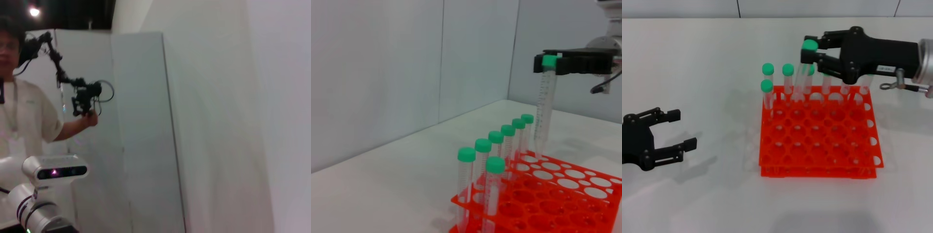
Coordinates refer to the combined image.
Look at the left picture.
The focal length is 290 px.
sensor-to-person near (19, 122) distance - 1.20 m
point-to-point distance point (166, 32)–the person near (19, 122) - 1.17 m
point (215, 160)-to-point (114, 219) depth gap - 0.58 m
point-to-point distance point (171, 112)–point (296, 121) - 1.45 m
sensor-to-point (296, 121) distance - 0.66 m
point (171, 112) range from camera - 2.09 m
